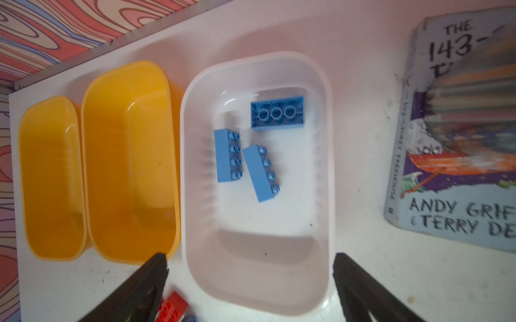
Operator: Were the book and the blue lego @ 257,161 swapped, would the camera then see the blue lego @ 257,161 to the right or left of the book? Answer in JSON.
Robot: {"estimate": "right"}
Operator: If the book must leave the photo by the nearest side, which way does it travel, left or right? Answer in JSON.
Robot: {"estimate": "right"}
